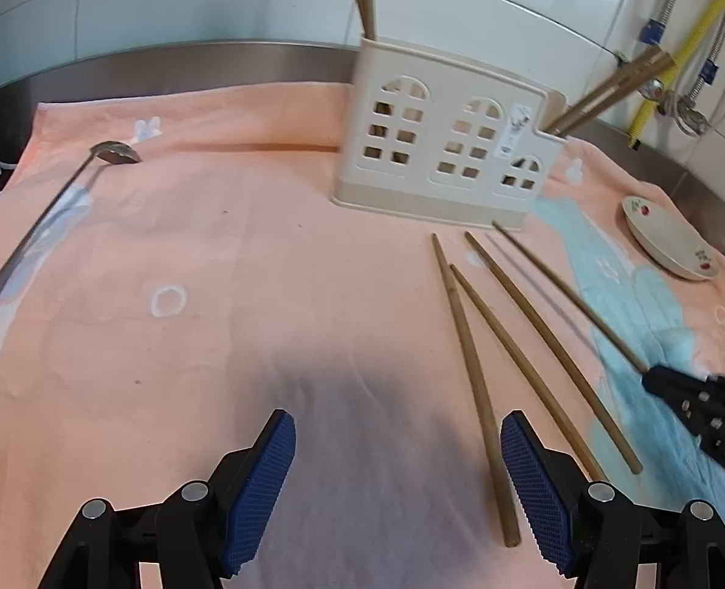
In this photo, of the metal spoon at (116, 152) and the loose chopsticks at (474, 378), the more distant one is the metal spoon.
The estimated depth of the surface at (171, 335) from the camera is one hundred ninety-four millimetres.
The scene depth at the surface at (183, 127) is three hundred thirty-eight millimetres.
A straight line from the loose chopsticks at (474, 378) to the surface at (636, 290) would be two hundred sixty-three millimetres long.
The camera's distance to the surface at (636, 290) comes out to three hundred twenty-five millimetres.
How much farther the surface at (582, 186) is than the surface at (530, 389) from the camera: two hundred fifty-eight millimetres.
